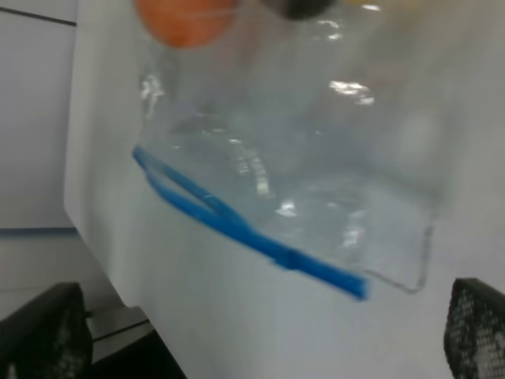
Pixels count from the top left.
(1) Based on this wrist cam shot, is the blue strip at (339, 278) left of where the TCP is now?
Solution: No.
